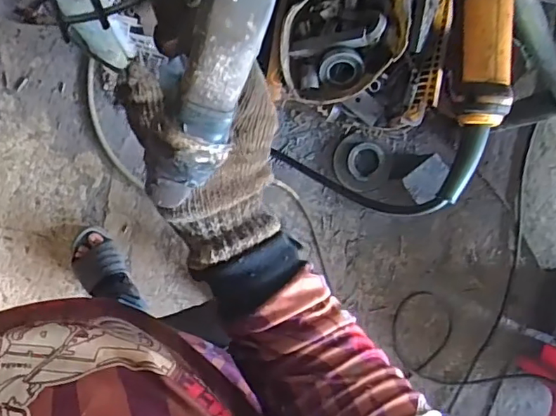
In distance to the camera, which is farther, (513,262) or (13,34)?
(513,262)

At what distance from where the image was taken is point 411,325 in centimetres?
125.6

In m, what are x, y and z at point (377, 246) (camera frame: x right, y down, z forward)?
(0.234, 0.091, 1.250)

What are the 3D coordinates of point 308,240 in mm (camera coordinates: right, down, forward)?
(72, 77, 1237)

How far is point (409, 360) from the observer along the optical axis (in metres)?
1.26

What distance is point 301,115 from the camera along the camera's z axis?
3.971ft

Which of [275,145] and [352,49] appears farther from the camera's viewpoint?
[275,145]

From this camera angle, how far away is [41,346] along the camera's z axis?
0.27 m

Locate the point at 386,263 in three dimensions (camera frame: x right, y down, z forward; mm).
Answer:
(256, 131, 1252)

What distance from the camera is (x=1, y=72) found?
1155 mm

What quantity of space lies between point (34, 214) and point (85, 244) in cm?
14.0

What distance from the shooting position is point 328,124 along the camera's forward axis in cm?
120.0

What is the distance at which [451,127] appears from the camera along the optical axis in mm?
1171

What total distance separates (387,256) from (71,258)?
2.424 feet

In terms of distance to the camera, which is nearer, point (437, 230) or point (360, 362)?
point (360, 362)

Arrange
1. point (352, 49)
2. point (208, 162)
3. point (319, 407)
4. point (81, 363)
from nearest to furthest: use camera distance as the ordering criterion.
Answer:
1. point (208, 162)
2. point (81, 363)
3. point (319, 407)
4. point (352, 49)

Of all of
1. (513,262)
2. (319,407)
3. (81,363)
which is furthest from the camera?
(513,262)

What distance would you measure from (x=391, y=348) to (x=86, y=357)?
1.07 m

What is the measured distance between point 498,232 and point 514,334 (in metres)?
0.25

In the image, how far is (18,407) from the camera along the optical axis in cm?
23.5

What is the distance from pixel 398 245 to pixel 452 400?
41.2 cm

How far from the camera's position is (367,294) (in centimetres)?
125.7

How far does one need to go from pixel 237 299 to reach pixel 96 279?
0.90 metres
